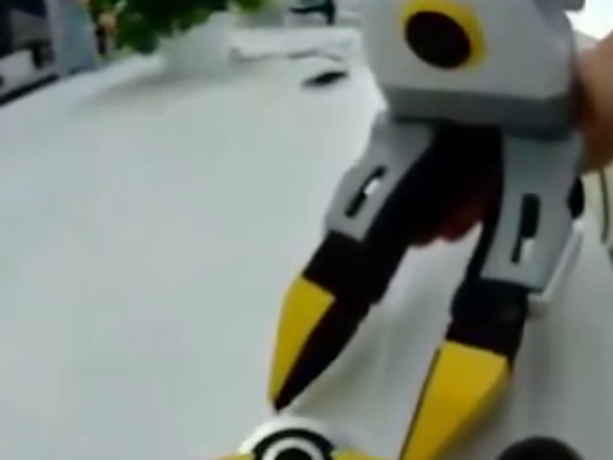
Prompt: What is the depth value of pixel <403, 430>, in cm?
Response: Roughly 14.5 centimetres.

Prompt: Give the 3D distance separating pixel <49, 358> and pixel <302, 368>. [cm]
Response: Estimated: 13.3 centimetres.

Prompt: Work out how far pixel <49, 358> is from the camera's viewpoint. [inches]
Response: 6.8 inches from the camera.

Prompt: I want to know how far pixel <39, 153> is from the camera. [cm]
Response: Its depth is about 45.1 centimetres.

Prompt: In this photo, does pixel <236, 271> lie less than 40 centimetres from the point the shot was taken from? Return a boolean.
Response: true

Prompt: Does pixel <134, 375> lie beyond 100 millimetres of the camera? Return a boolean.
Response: true

